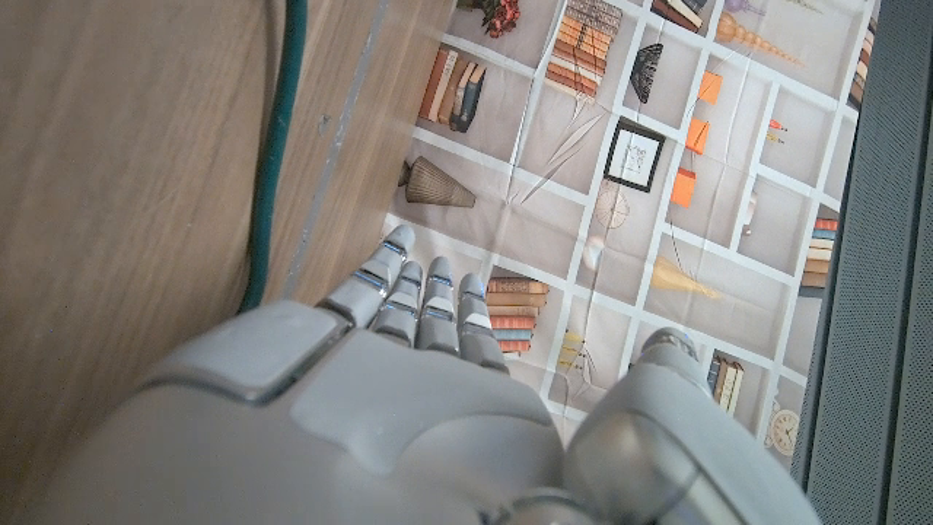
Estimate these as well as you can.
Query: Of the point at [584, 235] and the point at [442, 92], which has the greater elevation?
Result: the point at [584, 235]
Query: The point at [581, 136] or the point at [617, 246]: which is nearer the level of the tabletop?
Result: the point at [581, 136]
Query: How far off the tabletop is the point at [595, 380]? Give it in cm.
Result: 43.1 centimeters
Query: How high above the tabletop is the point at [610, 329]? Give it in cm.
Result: 43.4 centimeters
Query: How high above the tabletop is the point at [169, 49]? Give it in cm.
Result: 0.0 centimeters
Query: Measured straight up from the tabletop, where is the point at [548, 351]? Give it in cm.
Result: 33.2 centimeters
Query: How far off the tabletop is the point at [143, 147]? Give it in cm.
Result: 0.0 centimeters
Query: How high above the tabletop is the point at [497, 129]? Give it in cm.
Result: 13.8 centimeters
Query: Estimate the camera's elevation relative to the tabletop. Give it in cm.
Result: 11.8 centimeters
